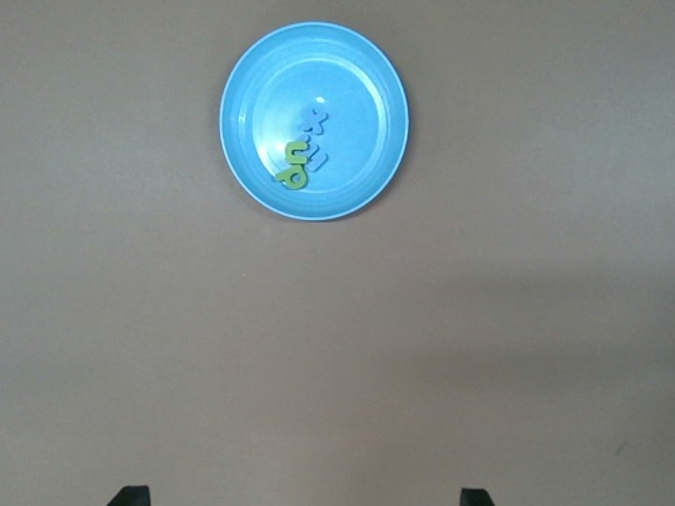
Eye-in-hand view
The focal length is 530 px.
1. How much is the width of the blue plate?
Roughly 20 centimetres.
